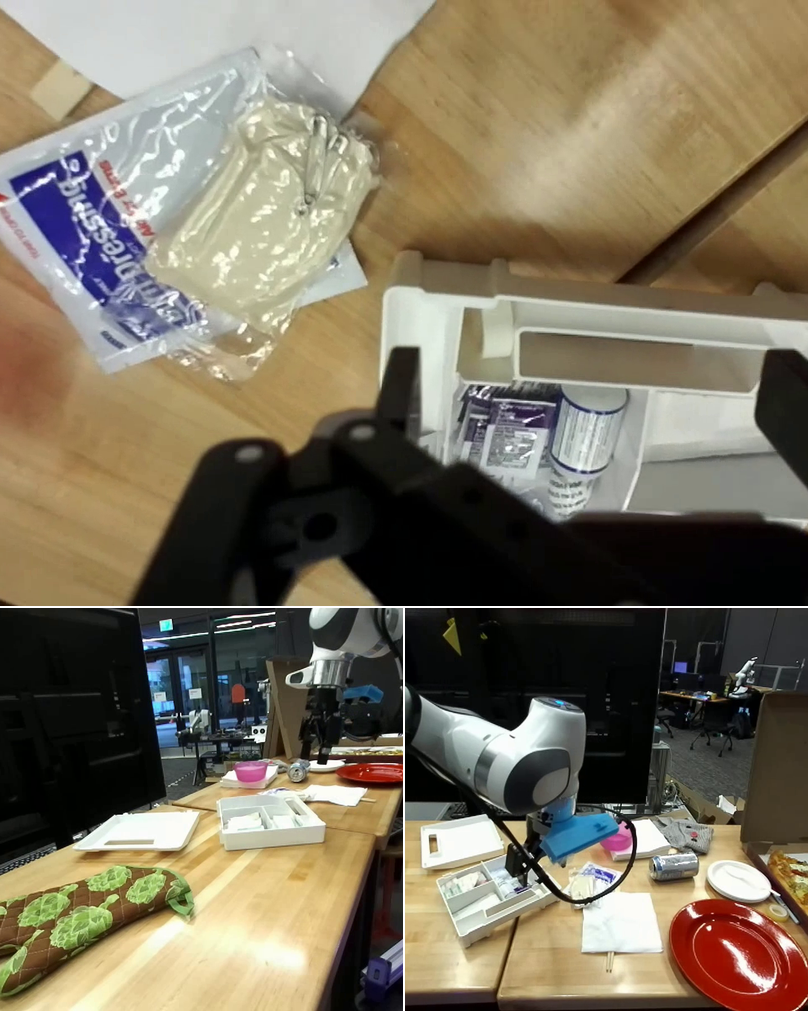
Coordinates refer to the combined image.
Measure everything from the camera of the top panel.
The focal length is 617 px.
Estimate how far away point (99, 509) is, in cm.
36.0
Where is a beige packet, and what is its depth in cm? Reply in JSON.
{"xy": [259, 220], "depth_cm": 24.7}
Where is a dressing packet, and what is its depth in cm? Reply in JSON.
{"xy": [74, 220], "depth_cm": 25.5}
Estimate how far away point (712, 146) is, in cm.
26.1
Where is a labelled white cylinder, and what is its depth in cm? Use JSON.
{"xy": [589, 430], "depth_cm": 29.2}
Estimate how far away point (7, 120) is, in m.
0.245
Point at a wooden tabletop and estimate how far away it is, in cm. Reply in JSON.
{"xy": [519, 151], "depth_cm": 25.8}
